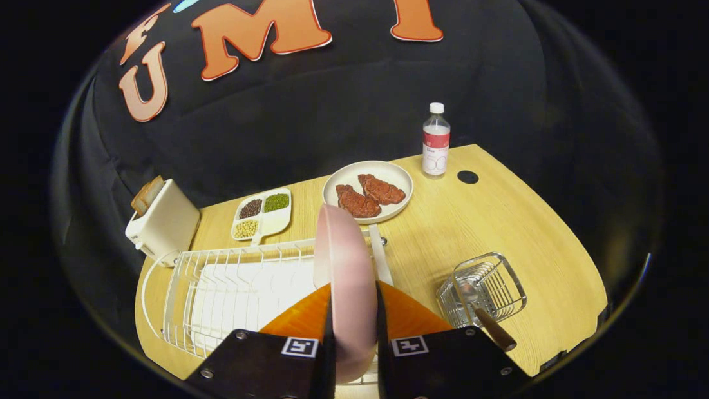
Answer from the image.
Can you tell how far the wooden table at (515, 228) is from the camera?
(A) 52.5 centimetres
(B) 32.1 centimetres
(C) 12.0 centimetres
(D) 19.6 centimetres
B
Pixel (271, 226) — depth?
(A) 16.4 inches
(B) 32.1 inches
A
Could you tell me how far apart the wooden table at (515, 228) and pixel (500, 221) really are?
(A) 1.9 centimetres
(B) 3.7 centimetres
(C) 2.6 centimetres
B
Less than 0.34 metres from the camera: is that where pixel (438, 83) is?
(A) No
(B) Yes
A
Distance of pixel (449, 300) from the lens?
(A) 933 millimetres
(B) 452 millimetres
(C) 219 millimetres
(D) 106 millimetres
C
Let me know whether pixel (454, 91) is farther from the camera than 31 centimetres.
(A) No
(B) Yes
B
